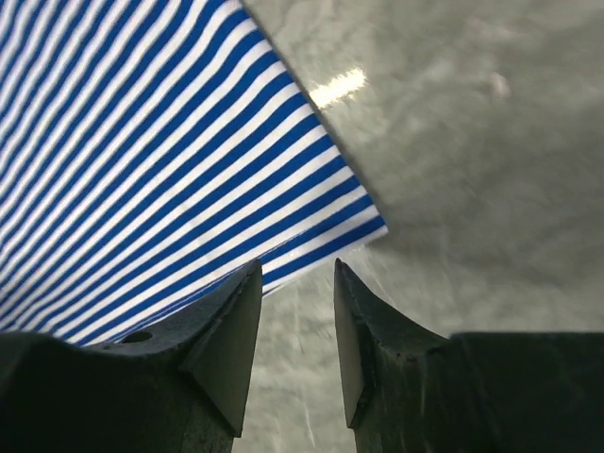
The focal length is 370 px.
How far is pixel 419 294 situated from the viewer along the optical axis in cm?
16.1

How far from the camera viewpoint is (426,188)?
0.143 meters

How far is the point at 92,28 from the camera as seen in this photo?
0.580 feet

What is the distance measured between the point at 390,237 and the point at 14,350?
137 millimetres

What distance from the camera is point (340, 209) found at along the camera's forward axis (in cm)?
16.0

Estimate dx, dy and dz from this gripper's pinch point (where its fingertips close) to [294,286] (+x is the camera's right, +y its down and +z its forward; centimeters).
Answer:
(-0.2, 1.2, 3.7)

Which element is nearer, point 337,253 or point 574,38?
point 574,38

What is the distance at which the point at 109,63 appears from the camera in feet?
0.592

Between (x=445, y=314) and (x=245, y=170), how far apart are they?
110 mm

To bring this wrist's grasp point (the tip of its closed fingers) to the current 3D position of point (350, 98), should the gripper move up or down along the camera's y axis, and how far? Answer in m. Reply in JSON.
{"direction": "up", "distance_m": 0.067}

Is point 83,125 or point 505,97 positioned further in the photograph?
point 83,125

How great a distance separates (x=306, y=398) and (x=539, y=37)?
200 millimetres

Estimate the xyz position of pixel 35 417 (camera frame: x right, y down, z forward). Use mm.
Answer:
(-26, 18, 35)

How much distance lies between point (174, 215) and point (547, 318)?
0.180m

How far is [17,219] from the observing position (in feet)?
0.863

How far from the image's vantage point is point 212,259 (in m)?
0.201

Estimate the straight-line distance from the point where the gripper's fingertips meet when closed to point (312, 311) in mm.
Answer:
46

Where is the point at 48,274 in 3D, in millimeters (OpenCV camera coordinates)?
(-194, 37, 273)

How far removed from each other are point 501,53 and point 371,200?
68 millimetres

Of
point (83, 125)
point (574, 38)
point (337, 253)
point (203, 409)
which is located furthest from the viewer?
point (83, 125)

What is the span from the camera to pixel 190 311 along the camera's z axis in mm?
93

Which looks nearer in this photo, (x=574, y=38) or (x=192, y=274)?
(x=574, y=38)

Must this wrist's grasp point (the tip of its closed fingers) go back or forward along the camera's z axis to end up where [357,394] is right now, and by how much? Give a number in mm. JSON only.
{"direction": "back", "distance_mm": 69}

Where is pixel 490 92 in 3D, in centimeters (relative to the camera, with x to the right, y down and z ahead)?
(6.1, -4.5, 12.3)

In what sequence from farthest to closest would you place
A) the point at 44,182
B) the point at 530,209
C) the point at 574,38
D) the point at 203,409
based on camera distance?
the point at 44,182, the point at 530,209, the point at 574,38, the point at 203,409

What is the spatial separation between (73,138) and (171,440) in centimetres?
20.1

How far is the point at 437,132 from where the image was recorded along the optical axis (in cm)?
13.5
